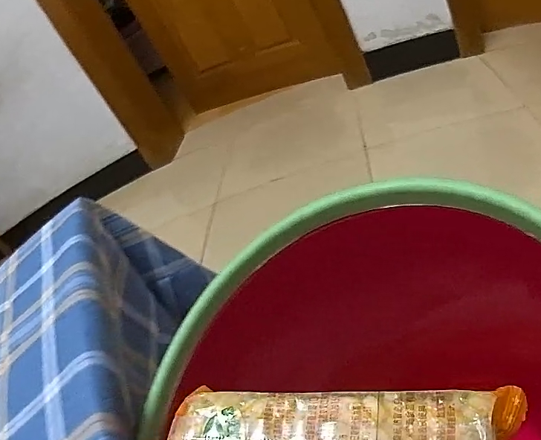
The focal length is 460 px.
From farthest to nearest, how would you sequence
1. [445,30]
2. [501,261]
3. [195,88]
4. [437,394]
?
1. [195,88]
2. [445,30]
3. [501,261]
4. [437,394]

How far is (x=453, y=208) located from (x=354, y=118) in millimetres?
1361

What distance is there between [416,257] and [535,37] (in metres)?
1.75

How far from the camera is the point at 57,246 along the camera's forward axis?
0.36 meters

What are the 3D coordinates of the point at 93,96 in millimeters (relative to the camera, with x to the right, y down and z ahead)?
(-735, -540, 1778)

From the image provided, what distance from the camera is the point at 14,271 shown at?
15.06 inches

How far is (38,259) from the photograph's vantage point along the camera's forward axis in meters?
0.37

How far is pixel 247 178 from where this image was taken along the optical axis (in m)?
1.51

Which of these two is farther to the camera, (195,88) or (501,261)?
(195,88)

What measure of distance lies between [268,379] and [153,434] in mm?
91

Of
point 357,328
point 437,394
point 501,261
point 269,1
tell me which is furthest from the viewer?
point 269,1

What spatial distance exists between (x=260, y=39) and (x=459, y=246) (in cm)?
184.9

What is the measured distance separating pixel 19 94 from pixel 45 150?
0.30 metres

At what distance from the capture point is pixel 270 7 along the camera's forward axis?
5.796ft

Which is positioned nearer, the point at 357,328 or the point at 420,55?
the point at 357,328

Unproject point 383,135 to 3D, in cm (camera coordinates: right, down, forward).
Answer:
(33.2, -26.2, 135.0)

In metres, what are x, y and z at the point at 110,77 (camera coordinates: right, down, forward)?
(-0.644, -0.594, 1.723)

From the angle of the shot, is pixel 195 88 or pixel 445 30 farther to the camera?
pixel 195 88

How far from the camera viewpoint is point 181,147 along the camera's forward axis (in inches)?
79.68

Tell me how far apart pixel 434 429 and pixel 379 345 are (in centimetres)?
20.4

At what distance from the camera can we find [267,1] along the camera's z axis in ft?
5.74

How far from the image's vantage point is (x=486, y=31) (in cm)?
169.2

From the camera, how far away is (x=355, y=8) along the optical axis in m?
1.51
